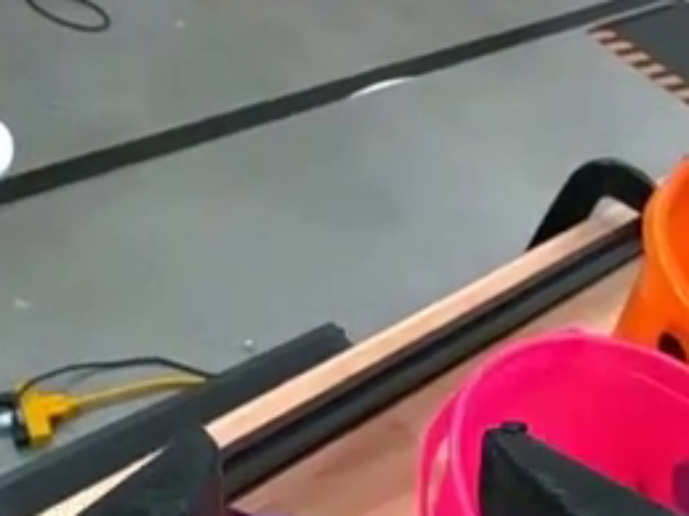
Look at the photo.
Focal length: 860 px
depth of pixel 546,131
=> About 2.25m
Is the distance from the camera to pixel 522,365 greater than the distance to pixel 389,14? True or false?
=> False
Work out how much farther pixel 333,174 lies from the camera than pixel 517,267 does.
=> About 1.38m
